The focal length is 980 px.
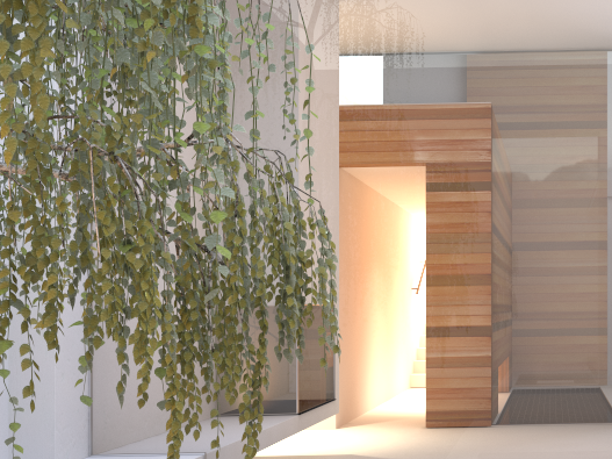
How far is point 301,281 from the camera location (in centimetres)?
237

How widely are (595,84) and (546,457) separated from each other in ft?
5.33

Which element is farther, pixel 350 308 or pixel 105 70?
pixel 350 308

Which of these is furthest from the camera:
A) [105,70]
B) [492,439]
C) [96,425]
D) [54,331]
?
[96,425]

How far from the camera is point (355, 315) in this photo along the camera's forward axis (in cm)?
429

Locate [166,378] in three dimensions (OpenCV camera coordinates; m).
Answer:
(-0.28, 0.32, 2.21)

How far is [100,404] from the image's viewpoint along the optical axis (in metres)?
4.53

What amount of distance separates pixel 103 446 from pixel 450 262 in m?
1.68

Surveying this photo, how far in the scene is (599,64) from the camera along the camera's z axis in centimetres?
412

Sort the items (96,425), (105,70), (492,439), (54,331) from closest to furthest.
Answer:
(54,331)
(105,70)
(492,439)
(96,425)

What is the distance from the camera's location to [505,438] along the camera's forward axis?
4087 millimetres

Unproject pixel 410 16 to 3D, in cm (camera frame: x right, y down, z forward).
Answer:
(44, -92, 434)

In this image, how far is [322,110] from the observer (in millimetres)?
4400

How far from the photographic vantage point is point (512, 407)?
409cm

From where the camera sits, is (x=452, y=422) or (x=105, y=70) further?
(x=452, y=422)

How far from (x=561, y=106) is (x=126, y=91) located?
206cm

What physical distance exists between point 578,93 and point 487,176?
1.73 ft

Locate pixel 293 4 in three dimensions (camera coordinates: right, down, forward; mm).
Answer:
(-54, -969, 4470)

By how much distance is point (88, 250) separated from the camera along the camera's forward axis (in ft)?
6.54

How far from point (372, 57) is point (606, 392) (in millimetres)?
1785

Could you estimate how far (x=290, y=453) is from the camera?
4310 millimetres

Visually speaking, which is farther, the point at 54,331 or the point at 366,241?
the point at 366,241

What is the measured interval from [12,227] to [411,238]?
2.51 m
